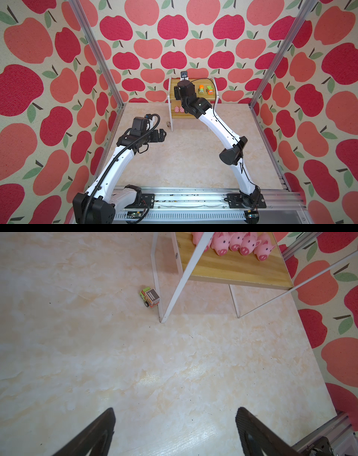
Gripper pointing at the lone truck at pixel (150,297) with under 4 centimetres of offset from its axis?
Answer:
no
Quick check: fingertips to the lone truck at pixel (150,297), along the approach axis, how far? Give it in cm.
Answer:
25.2 centimetres
